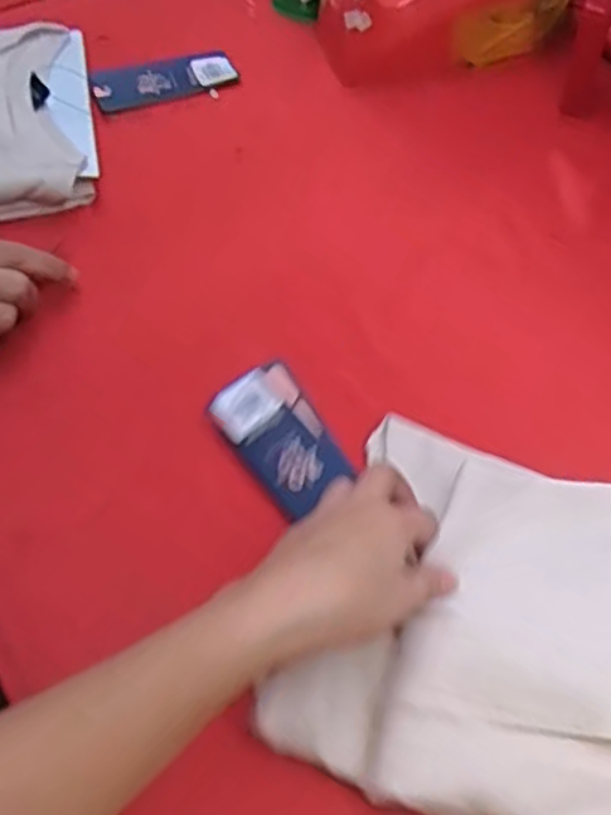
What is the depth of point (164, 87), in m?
0.70
